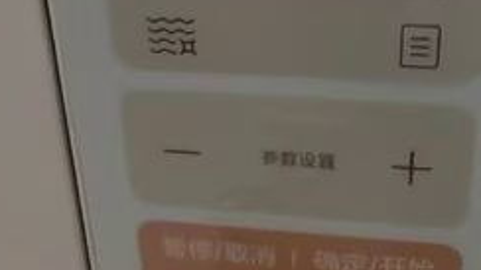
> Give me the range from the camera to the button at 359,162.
Roughly 12.8 centimetres.
